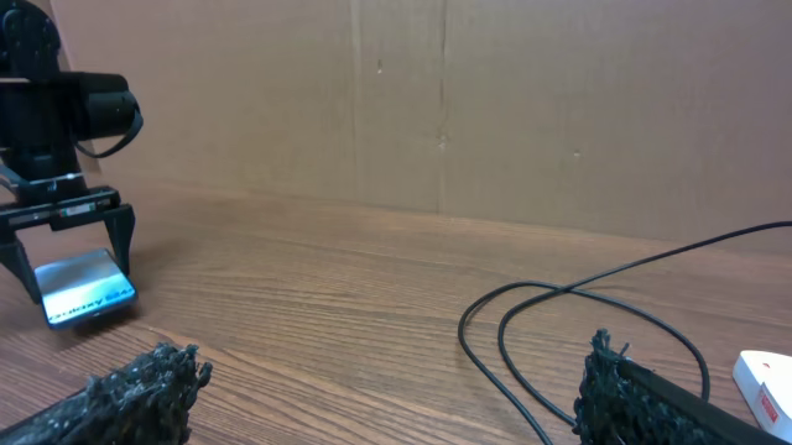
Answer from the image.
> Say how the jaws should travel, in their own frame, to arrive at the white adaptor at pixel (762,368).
You'd move 0.28 metres right, 0.16 metres down and 0.16 metres forward.
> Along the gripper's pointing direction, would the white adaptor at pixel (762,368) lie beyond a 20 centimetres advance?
no
